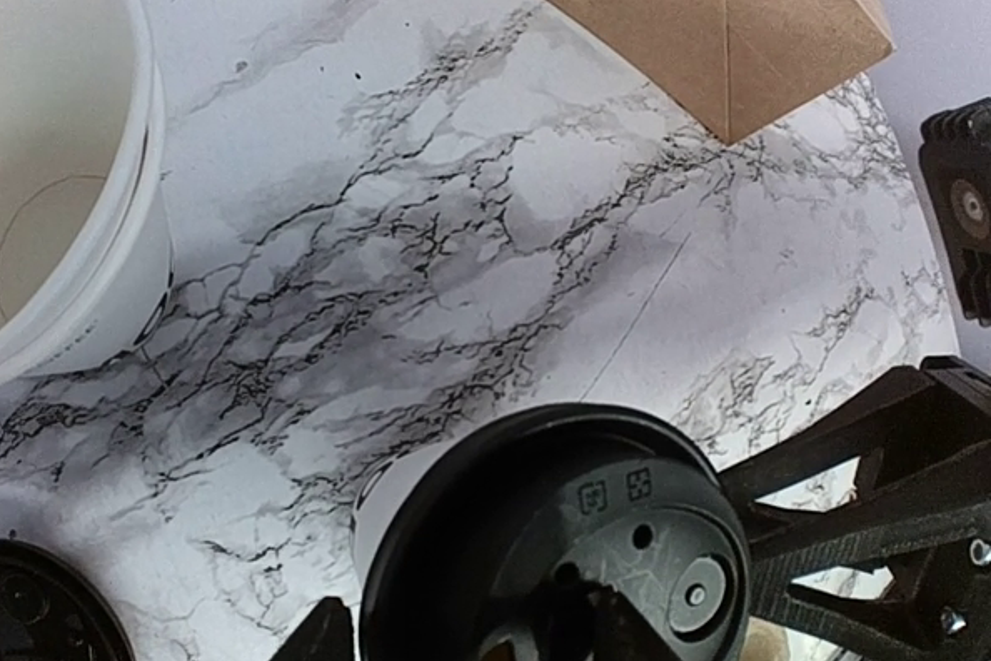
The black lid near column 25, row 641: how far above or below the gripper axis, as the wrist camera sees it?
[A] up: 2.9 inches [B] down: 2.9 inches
B

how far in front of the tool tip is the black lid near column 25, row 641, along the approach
0.6 inches.

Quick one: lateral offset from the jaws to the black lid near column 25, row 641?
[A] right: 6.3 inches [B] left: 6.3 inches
B

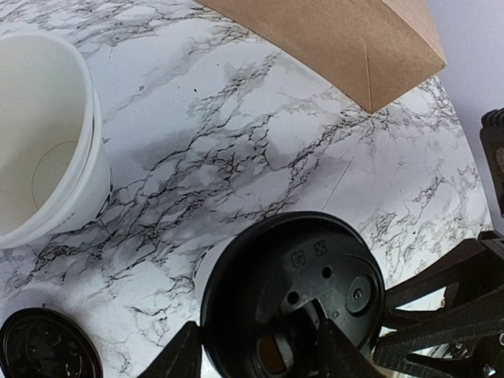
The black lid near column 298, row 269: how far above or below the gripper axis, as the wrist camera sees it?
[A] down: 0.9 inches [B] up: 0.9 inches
B

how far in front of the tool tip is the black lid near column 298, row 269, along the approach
0.5 inches.

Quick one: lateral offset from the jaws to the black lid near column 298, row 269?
Right: 0.6 inches.

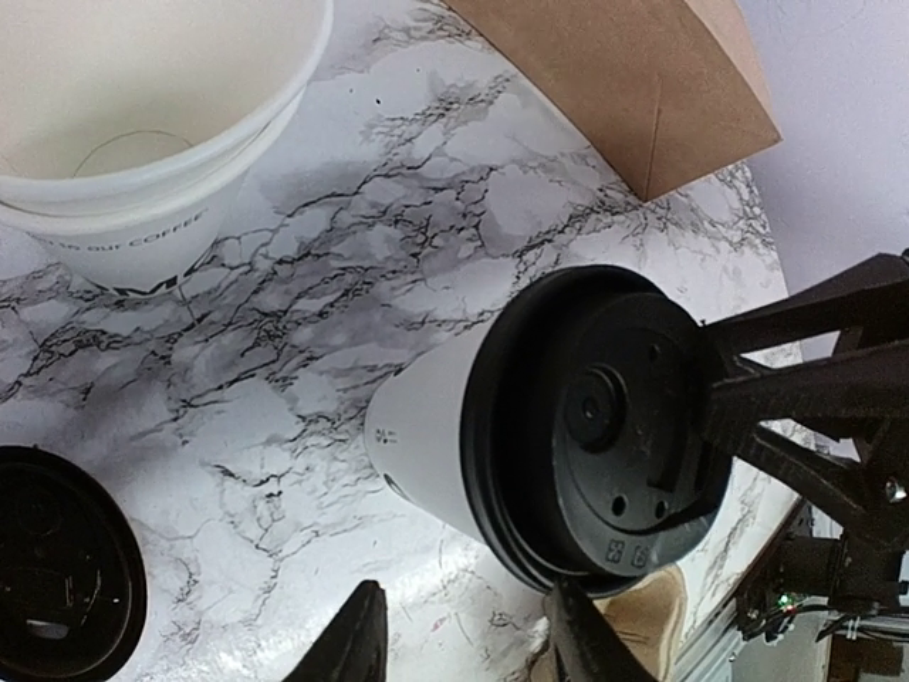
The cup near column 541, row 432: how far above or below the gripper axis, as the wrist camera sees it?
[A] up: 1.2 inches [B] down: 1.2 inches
A

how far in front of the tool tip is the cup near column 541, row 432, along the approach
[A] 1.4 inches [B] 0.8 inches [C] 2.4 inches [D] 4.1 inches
B

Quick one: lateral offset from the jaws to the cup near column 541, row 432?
Right: 0.6 inches.

